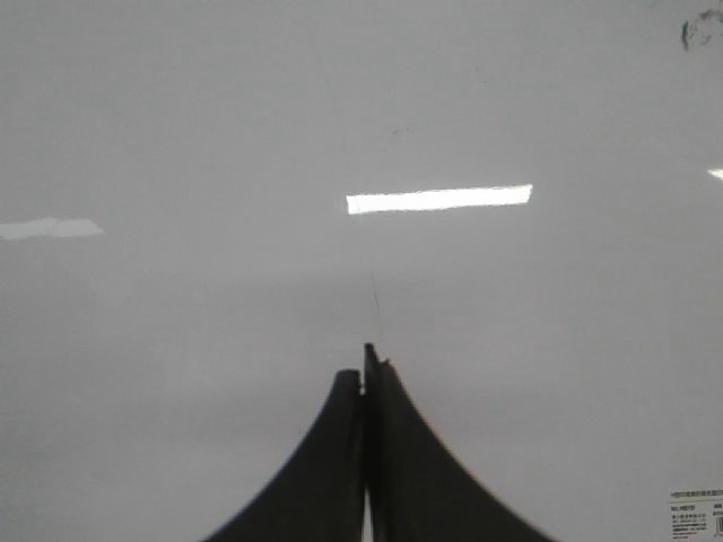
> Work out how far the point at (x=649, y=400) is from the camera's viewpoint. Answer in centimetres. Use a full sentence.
Along the camera's viewing axis, the point at (x=649, y=400) is 28.8 centimetres out.
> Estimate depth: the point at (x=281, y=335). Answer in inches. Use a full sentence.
The point at (x=281, y=335) lies at roughly 12.1 inches from the camera.
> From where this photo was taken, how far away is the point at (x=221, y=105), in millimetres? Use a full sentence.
Along the camera's viewing axis, the point at (x=221, y=105) is 323 millimetres out.
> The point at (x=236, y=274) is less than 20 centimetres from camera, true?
No
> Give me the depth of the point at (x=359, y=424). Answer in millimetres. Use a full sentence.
The z-distance from the camera to the point at (x=359, y=424) is 90 millimetres.
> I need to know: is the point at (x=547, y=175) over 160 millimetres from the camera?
Yes
